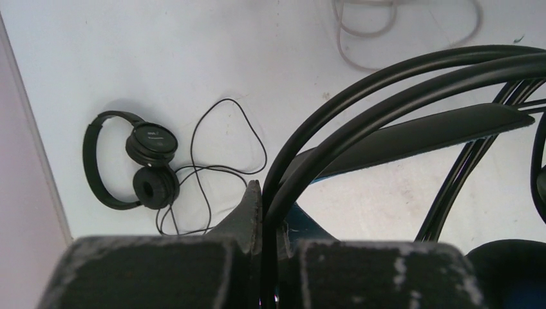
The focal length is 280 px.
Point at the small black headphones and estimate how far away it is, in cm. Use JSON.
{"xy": [152, 143], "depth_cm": 39.5}
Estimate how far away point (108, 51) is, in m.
0.458
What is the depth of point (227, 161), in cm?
42.5
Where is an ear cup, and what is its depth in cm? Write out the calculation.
Pixel: (156, 187)
Edges: (134, 188), (179, 188)
Size in pixels = 179 − 134 = 45 px
Real size ≈ 7.0 cm
Depth = focal length × real size / size in pixels = 280 × 7.0 / 45 = 43.6 cm
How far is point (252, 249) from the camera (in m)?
0.066
